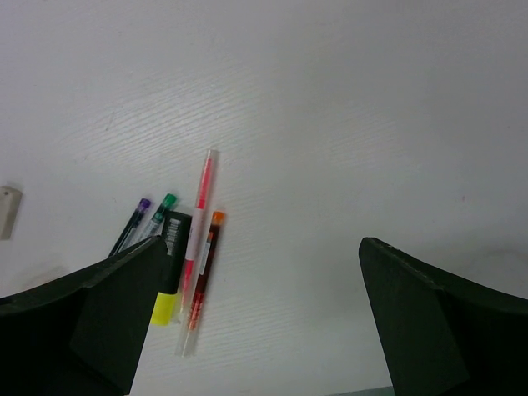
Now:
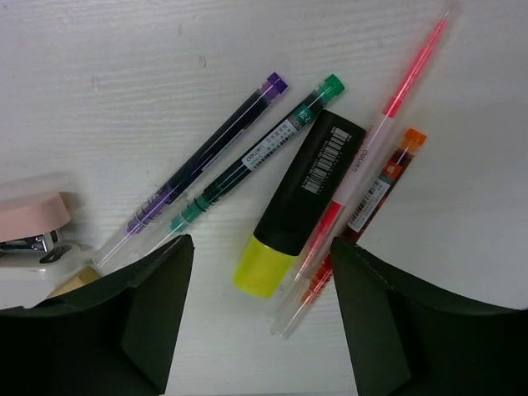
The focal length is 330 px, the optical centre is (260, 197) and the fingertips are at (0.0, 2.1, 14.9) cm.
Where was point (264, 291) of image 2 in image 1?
[160, 320]
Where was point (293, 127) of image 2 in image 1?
[154, 223]
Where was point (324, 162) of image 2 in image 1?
[170, 237]
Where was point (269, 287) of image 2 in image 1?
[163, 317]
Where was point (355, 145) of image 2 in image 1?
[188, 226]
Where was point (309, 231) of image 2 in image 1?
[178, 278]
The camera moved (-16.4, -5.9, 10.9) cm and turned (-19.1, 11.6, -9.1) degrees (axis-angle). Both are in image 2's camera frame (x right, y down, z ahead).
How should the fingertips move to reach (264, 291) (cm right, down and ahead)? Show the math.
In image 1: (160, 320)
Lens distortion: small
Corrected for the turn = (160, 320) rotated by (19.1, -11.6, 9.1) degrees = (79, 187)
Disparity in x = 79 - 264 = -185 px
Pixels from centre = 79 - 260 = -181 px
Depth = (focal length * move right - pixels from centre * move ahead) / disparity = (330 * (-16.4) - (-181) * 10.9) / (-185) = (-5412 - (-1972.9)) / (-185) = -3439.1 / (-185) = 18.6 cm
Right of the camera = (x - centre x) * depth / focal length = (264 - 260) * 18.6 / 330 = 0.2 cm
Down from the camera = (y - centre y) * depth / focal length = (291 - 197) * 18.6 / 330 = 5.3 cm
From the fingertips = (right, down, depth) - fingertips = (0.2, 5.3, 18.6) - (0.0, 2.1, 14.9) = (0.2, 3.2, 3.7) cm
Between the fingers? no
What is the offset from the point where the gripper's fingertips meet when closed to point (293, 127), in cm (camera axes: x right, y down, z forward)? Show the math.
In image 1: (154, 223)
Lens distortion: small
Corrected for the turn = (154, 223) rotated by (19.1, -11.6, 9.1) degrees = (74, 82)
Disparity in x = 74 - 293 = -219 px
Pixels from centre = 74 - 260 = -186 px
Depth = (focal length * move right - pixels from centre * move ahead) / disparity = (330 * (-16.4) - (-186) * 10.9) / (-219) = (-5412 - (-2027.4)) / (-219) = -3384.6 / (-219) = 15.5 cm
Right of the camera = (x - centre x) * depth / focal length = (293 - 260) * 15.5 / 330 = 1.6 cm
Down from the camera = (y - centre y) * depth / focal length = (127 - 197) * 15.5 / 330 = -3.3 cm
From the fingertips = (right, down, depth) - fingertips = (1.6, -3.3, 15.5) - (0.0, 2.1, 14.9) = (1.6, -5.4, 0.6) cm
Between the fingers? no
